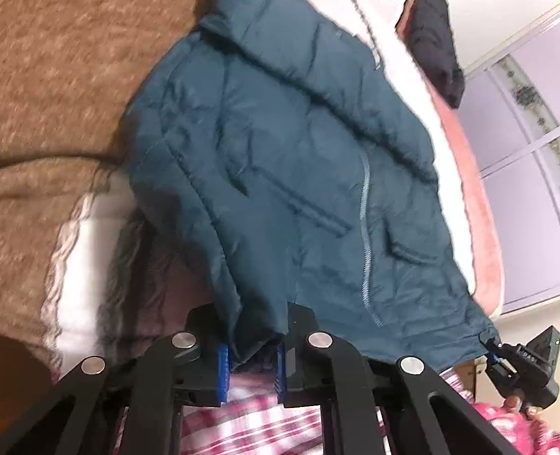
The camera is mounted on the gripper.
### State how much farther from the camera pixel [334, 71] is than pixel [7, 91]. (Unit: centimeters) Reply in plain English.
19.4cm more distance.

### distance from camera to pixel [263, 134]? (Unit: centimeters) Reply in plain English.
Around 25.1cm.

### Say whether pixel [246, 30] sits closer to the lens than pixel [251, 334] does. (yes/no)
no

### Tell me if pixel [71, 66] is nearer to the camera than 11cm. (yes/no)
no

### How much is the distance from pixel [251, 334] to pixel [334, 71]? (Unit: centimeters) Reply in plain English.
I get 35.0cm.

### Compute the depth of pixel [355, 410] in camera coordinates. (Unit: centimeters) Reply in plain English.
About 5.4cm from the camera.

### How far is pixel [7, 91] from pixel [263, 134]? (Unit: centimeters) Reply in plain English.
Close to 22.9cm.

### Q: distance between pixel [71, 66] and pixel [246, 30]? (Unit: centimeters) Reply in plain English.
Best guess: 17.8cm.

